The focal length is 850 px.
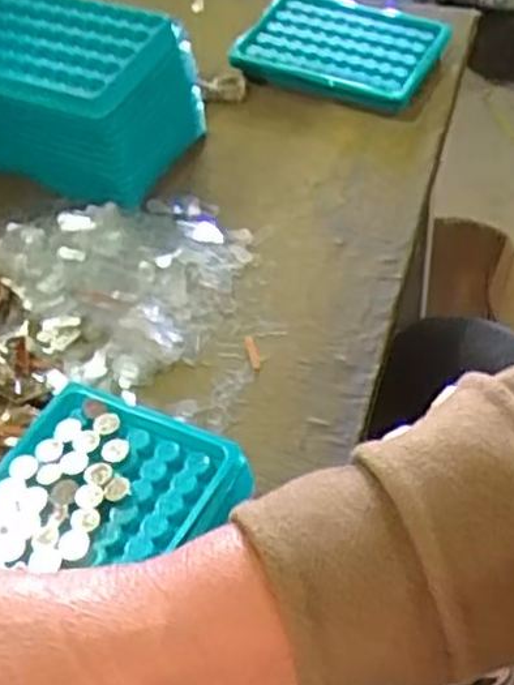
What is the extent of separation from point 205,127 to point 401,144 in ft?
0.42

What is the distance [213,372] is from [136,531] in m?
0.12

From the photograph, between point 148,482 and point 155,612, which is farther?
point 148,482

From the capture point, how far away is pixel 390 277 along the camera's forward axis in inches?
18.92

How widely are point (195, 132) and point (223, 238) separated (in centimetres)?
10.0

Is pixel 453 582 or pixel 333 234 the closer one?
pixel 453 582

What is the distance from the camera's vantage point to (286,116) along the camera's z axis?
586 millimetres

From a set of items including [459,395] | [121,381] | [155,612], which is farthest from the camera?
[121,381]

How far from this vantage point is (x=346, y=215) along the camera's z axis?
519 mm

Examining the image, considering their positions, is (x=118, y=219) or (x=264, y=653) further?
(x=118, y=219)

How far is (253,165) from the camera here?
0.55 meters

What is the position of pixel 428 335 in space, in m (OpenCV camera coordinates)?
(0.109, -0.004, 0.541)

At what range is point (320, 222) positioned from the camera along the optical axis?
51.9cm

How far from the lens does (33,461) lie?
0.38 m

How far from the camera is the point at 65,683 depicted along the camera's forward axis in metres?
0.21

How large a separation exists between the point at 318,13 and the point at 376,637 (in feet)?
1.65

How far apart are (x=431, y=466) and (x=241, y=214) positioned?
0.31 meters

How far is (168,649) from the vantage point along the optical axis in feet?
0.73

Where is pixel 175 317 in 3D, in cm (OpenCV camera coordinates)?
(-4.3, -1.2, 47.0)

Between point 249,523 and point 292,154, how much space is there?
36.0 cm

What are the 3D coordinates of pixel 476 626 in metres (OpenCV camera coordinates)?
(0.066, 0.085, 0.243)

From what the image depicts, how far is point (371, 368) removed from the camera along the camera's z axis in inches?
17.28

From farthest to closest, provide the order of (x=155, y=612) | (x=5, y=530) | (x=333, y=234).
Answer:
(x=333, y=234)
(x=5, y=530)
(x=155, y=612)
